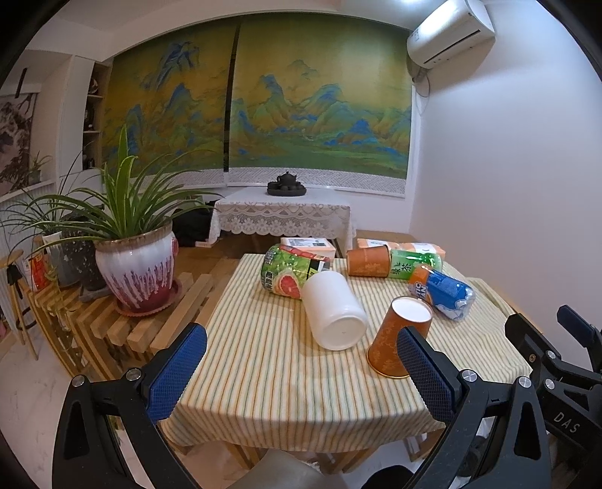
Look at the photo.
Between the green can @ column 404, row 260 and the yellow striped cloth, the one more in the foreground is the yellow striped cloth.
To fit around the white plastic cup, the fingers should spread 2.7 inches.
